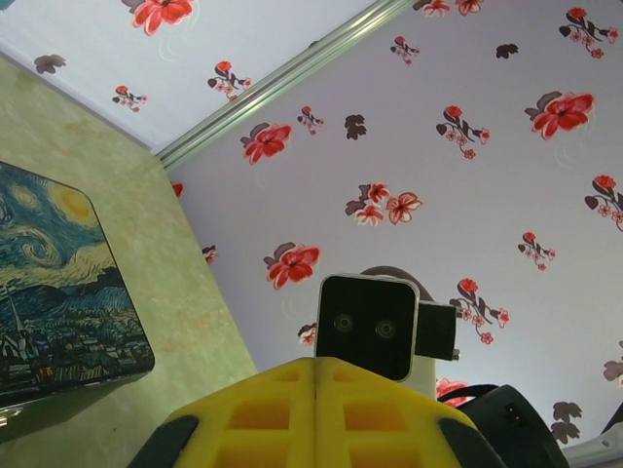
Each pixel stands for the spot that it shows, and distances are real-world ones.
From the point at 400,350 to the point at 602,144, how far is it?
752 millimetres

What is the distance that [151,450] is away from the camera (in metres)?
0.055

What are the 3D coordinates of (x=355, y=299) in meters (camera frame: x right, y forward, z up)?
(0.019, 0.165, -0.028)

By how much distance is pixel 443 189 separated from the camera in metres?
0.737

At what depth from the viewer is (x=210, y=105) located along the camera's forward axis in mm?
826

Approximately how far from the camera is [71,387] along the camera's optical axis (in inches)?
8.89

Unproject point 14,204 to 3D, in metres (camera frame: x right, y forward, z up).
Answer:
(-0.208, 0.265, 0.021)

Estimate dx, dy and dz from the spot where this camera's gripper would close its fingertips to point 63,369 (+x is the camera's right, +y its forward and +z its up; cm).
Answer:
(-15.0, 13.3, -5.2)

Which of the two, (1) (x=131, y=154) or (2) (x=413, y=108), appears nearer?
(1) (x=131, y=154)

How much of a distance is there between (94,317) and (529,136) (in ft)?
2.504

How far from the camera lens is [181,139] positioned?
2.833ft

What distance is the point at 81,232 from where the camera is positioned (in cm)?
31.3

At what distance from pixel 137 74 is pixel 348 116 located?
41.2 centimetres

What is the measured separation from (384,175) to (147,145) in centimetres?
51.4

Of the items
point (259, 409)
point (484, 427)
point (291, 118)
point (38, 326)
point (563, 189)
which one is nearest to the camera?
point (259, 409)

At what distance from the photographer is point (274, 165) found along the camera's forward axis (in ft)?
2.712

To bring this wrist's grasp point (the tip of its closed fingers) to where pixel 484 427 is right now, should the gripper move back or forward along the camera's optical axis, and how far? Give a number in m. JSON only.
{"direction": "forward", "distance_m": 0.111}

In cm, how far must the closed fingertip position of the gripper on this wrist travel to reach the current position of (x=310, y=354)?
66.2

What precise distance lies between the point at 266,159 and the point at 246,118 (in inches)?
4.50

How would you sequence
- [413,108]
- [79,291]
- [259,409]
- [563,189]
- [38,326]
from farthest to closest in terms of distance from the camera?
[413,108]
[563,189]
[79,291]
[38,326]
[259,409]

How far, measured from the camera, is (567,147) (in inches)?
27.62

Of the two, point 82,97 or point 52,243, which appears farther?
point 82,97

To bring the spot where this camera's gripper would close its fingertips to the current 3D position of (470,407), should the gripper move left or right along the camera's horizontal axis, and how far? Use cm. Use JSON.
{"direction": "right", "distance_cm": 9.2}

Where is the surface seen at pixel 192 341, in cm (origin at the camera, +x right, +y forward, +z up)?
(-16.8, 53.8, -15.2)

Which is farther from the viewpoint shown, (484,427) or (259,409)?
(484,427)

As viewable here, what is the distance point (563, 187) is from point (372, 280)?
27.06 inches

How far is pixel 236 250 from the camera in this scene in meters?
0.806
